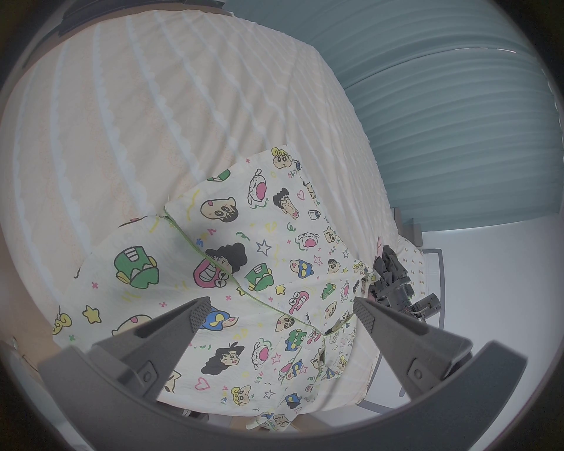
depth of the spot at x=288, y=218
roughly 27.8 centimeters

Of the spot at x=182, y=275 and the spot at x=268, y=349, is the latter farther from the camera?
yes

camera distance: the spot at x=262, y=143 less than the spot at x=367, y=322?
no

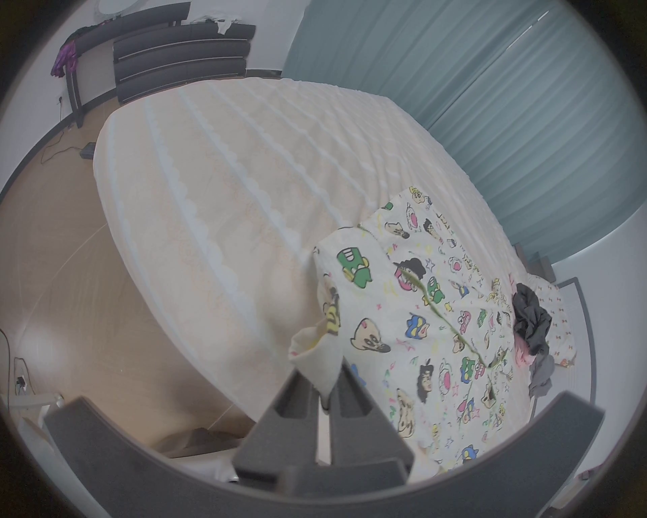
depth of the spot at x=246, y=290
roughly 14.9 centimeters

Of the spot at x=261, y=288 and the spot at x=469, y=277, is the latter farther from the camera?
yes

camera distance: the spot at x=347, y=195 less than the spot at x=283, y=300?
no

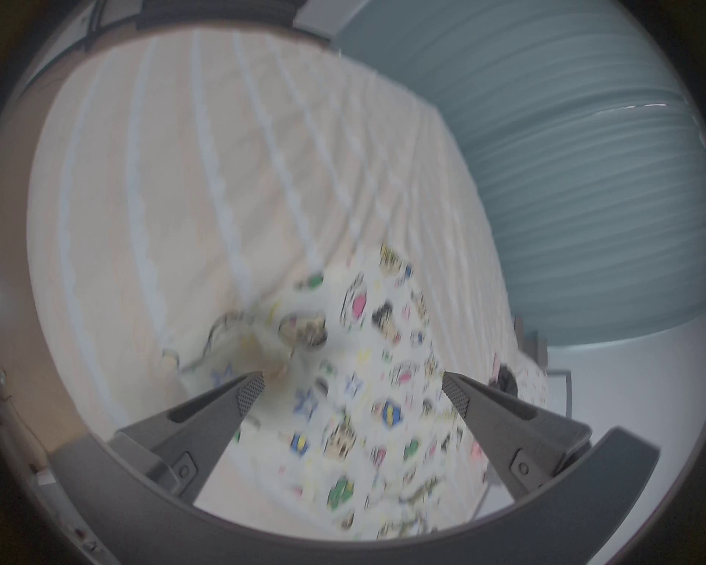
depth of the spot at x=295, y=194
roughly 19.5 centimeters

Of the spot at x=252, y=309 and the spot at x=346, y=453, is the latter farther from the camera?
yes

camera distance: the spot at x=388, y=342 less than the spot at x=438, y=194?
yes

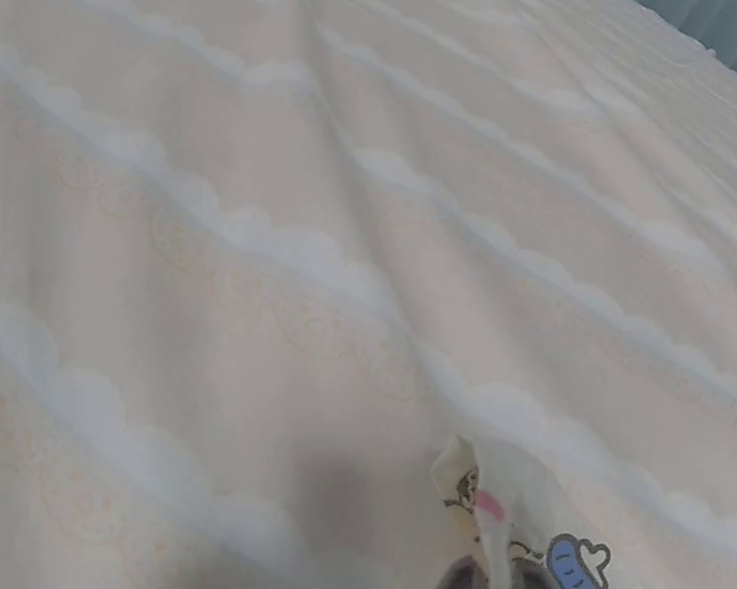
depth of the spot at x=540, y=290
roughly 17.7 centimeters

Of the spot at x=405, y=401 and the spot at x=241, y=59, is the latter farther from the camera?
yes

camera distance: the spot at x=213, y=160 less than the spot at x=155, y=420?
no

